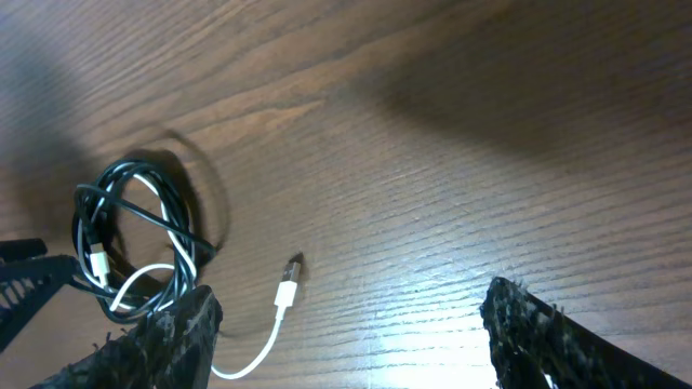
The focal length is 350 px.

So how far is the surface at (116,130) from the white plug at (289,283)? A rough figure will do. About 19 cm, straight-line.
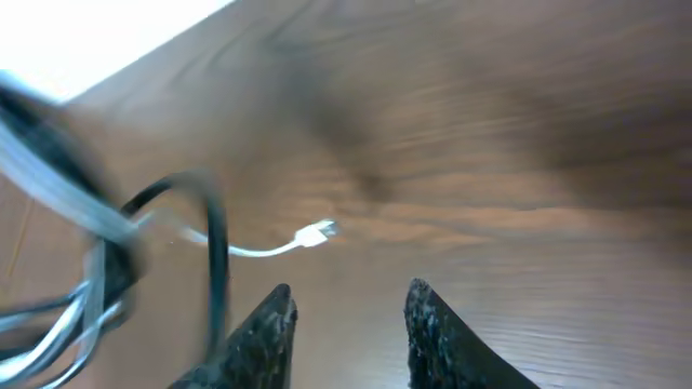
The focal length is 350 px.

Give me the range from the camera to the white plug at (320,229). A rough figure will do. Looks like 32 cm.
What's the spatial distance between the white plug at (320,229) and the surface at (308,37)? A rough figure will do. About 22 cm apart.
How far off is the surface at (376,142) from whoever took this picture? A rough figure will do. Looks like 31 cm.
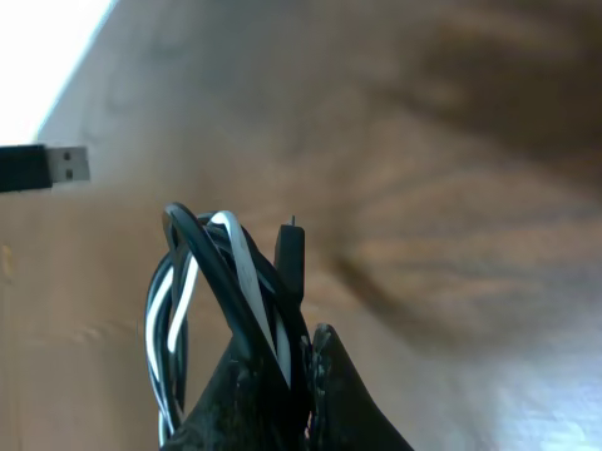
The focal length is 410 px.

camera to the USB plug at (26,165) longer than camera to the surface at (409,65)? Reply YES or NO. NO.
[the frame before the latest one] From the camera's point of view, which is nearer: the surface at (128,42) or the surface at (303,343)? The surface at (303,343) is closest.
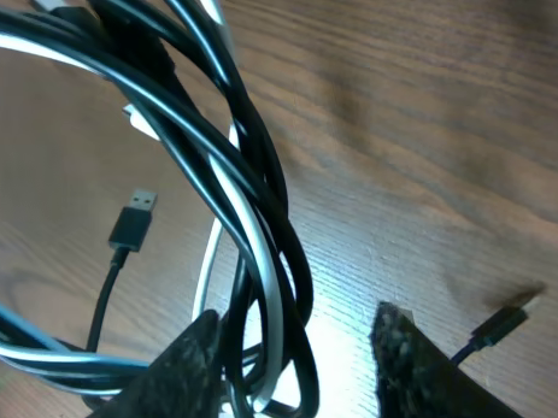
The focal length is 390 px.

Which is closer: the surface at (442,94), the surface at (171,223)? The surface at (442,94) is in front.
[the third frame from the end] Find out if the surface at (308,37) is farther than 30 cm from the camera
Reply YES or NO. YES.
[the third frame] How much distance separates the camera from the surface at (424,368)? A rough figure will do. It's 19 cm away.
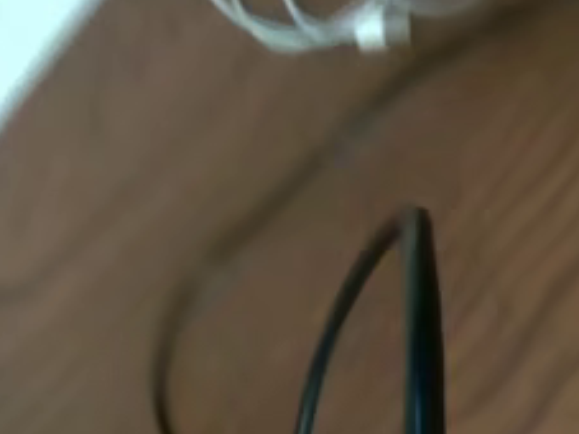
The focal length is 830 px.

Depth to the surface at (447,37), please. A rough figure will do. 38 cm, roughly.
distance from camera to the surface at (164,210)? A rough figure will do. The surface at (164,210) sits about 43 cm away.
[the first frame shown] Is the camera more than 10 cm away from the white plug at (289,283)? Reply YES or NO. YES.
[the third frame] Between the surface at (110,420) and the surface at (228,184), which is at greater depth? That's the surface at (110,420).
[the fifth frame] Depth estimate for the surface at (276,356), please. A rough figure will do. That's 38 cm.
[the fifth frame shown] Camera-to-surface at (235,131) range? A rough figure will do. Roughly 42 cm.
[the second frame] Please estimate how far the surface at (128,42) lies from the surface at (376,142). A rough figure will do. They're about 54 cm apart.
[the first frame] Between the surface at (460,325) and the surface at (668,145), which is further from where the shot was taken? The surface at (460,325) sits farther back.
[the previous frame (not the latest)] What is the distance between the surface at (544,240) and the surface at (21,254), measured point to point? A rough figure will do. It comes to 43 cm.
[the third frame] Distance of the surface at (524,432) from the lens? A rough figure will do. Depth: 16 cm.
